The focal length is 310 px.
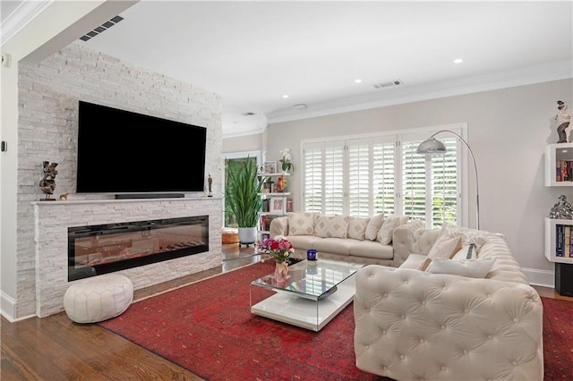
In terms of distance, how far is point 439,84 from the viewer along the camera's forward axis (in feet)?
15.4

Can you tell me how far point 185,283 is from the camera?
413 centimetres

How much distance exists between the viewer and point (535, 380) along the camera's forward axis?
1.45 meters

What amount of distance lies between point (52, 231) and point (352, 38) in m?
3.71

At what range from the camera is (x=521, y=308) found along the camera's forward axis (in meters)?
1.46

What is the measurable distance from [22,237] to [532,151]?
20.1 ft

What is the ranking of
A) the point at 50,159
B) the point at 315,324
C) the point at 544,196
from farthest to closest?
the point at 544,196 > the point at 50,159 > the point at 315,324

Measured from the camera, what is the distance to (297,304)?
9.94 feet

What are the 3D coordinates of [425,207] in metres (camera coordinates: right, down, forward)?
(2.18, 0.27, 4.81)

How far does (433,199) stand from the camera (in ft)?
15.7

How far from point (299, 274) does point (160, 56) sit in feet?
10.2

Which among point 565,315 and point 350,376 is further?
point 565,315

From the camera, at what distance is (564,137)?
380 cm

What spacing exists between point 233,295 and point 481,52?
13.5 ft

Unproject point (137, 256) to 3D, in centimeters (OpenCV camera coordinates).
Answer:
(-192, 85, 396)

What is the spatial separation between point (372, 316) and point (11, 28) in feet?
13.5

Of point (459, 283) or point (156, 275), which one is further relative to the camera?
point (156, 275)

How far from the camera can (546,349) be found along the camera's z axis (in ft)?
7.94

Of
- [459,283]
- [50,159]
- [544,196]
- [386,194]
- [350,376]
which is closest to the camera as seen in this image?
[459,283]

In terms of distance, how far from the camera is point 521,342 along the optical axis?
146 centimetres

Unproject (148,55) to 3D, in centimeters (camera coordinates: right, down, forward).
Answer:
(-170, -166, 379)

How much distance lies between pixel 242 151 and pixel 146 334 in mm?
5844

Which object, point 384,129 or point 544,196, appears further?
point 384,129
